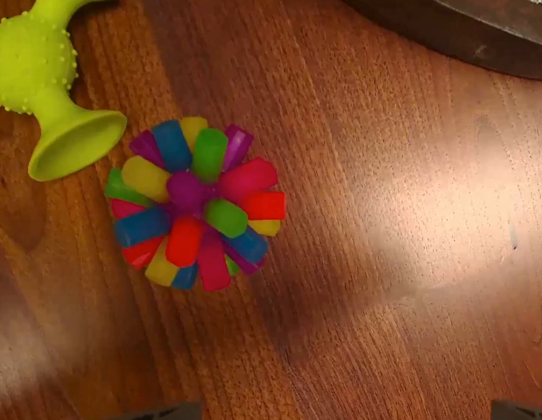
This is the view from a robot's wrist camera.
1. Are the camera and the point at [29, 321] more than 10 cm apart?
Yes
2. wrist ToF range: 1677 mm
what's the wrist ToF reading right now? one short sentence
The wrist ToF reads 1677 mm.
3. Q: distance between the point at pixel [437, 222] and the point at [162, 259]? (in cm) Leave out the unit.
13.5
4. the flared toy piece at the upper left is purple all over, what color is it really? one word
Green
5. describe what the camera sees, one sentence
A spiky multicolored ball and part of a lime-green rubbery toy sit on a brown wood-grain surface, with the edge of a dark curved object at the top right.
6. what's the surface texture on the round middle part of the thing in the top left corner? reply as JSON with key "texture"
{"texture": "small raised bumps"}
